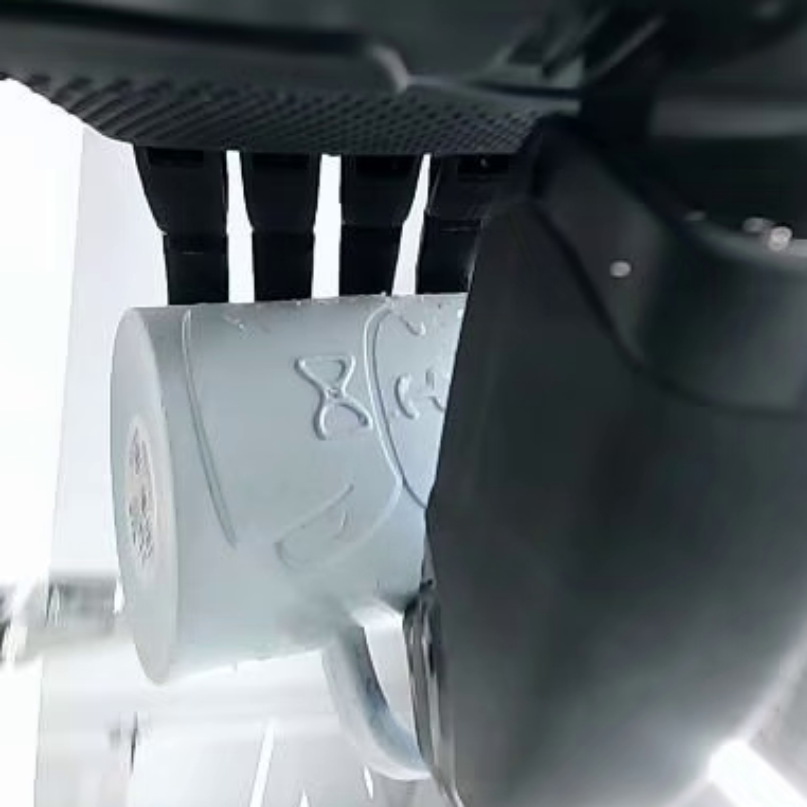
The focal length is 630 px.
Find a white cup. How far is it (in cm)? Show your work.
Location: (278, 426)
Edges: (283, 304), (300, 648)
Size in pixels = √((300 - 283)² + (648 - 304)²) = 344 px
Real size ≈ 6.2 cm
Depth = focal length · real size / size in pixels = 630 · 6.2 / 344 = 11.4 cm
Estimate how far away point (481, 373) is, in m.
0.062
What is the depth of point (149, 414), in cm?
11.0
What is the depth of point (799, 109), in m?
0.046
